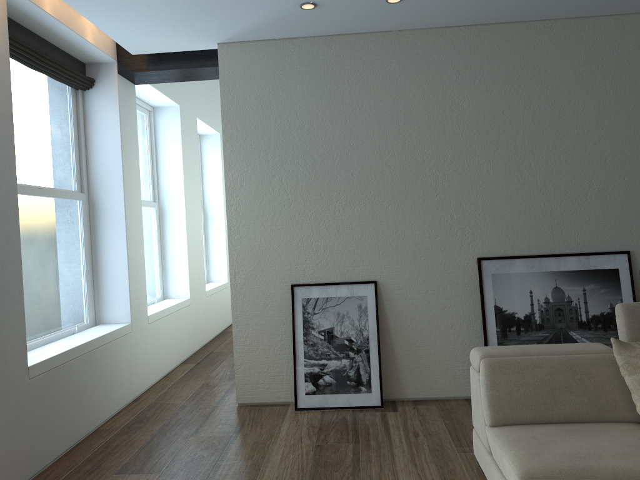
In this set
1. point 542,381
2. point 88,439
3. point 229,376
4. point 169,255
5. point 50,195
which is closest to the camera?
point 542,381

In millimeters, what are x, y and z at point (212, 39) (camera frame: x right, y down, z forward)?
(-864, -1615, 4467)

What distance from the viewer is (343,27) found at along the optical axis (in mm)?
4333

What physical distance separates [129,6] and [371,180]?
217 cm

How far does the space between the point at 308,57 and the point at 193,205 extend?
3.12 meters

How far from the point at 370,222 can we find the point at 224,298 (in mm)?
4464

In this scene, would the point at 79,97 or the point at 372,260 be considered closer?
the point at 372,260

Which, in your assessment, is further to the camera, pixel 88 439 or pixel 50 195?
pixel 50 195

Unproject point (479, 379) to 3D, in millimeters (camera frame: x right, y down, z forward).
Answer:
(870, 764, 3032)

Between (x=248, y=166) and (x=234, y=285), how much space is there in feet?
3.26

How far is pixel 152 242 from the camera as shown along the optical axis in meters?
6.46

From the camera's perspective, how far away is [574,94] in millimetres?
4387

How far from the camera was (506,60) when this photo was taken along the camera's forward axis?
4.41m

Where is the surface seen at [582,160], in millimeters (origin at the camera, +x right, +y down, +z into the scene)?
(2083, -632, 4392)

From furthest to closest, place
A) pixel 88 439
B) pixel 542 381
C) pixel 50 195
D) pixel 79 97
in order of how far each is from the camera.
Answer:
pixel 79 97 > pixel 50 195 > pixel 88 439 > pixel 542 381

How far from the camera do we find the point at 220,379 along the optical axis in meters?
5.45

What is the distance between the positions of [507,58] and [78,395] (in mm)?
4132

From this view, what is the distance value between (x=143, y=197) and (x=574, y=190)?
4488 mm

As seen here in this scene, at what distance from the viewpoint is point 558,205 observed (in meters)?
4.41

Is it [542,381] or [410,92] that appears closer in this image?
[542,381]

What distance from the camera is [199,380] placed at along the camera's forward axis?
215 inches

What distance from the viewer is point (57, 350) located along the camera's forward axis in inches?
151

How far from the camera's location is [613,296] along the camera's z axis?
4.33 meters
